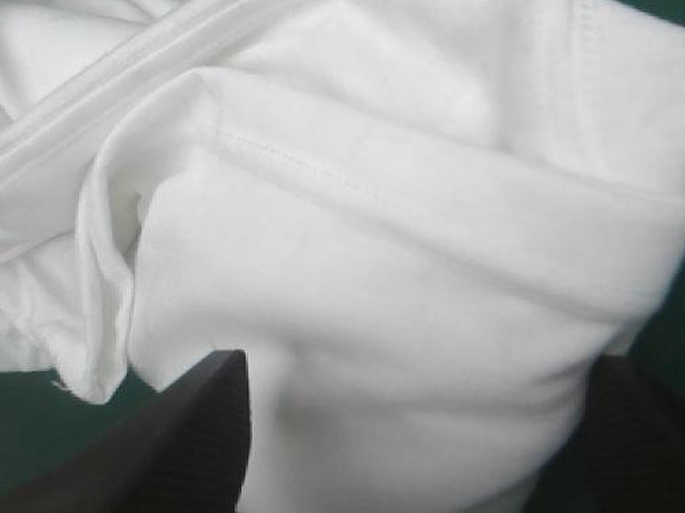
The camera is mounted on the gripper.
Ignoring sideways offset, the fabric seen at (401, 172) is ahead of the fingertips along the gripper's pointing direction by 2 centimeters.
